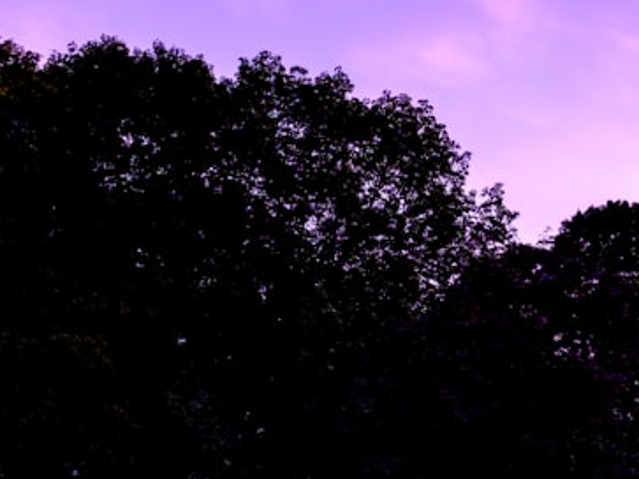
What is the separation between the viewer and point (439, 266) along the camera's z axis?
2888 centimetres

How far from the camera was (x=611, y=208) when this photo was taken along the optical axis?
28562 mm

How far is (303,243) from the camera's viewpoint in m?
28.4

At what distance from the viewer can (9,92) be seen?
24729 millimetres

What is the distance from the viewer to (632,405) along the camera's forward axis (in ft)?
85.1

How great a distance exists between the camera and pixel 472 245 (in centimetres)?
2931

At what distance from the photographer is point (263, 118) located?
28467 millimetres
